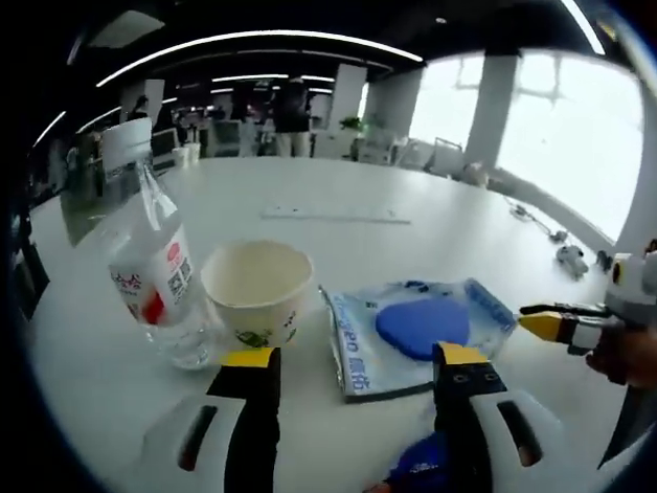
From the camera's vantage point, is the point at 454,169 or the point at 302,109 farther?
the point at 302,109

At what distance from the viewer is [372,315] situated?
0.204m

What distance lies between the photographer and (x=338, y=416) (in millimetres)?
127

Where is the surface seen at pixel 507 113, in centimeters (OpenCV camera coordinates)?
(204.2, -161.5, 160.2)

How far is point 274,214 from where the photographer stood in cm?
39.5

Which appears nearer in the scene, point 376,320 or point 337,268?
point 376,320

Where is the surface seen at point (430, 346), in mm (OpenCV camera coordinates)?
(92, 92, 172)

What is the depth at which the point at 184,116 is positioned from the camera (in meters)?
2.361

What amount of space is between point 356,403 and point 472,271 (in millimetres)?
282

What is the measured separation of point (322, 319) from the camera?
207 mm

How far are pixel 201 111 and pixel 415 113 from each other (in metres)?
3.789

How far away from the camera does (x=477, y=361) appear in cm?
7.5

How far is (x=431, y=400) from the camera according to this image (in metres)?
0.135

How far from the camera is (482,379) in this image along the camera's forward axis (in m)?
0.062

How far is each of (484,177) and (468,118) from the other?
157.4cm

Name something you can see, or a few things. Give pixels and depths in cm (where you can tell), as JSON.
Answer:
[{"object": "paper cup", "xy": [258, 292]}, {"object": "blue-pad packet", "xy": [412, 333], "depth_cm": 18.6}]

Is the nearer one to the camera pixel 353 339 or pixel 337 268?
pixel 353 339

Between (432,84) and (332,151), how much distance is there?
241.8 cm
